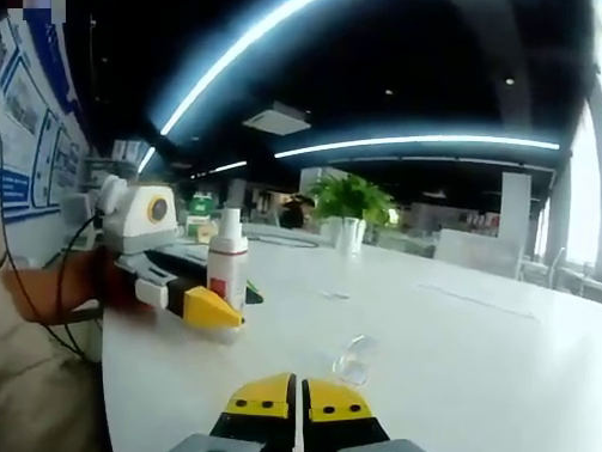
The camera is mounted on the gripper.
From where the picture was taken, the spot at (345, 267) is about 64.6 centimeters away.
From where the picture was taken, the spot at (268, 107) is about 355.1 centimeters away.
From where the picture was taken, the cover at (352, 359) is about 19.4 centimeters away.
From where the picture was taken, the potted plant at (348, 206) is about 95.7 centimeters away.
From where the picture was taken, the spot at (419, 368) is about 17.8 centimeters away.
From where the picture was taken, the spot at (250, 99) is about 346.3 centimeters away.
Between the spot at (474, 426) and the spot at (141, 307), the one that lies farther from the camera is the spot at (141, 307).
